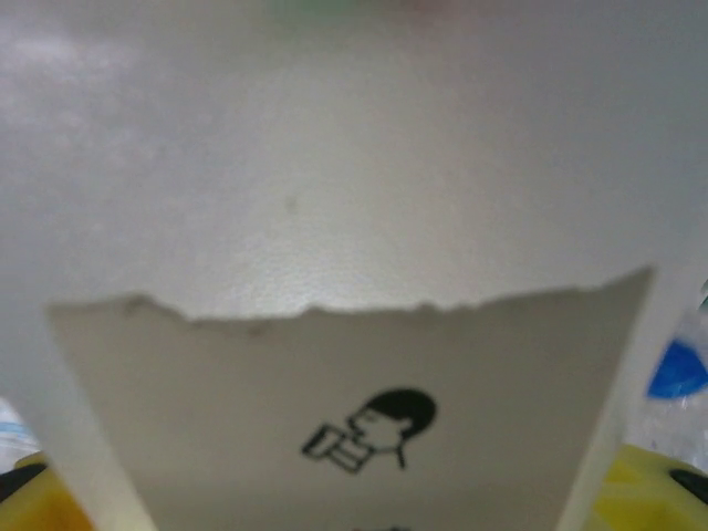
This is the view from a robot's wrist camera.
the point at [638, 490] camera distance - 5.9 cm
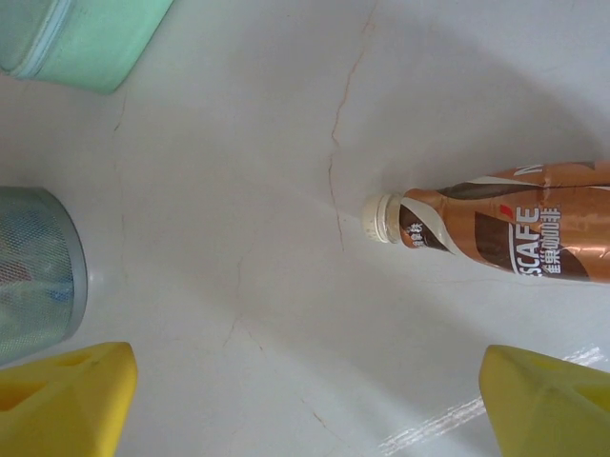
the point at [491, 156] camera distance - 22.8 cm
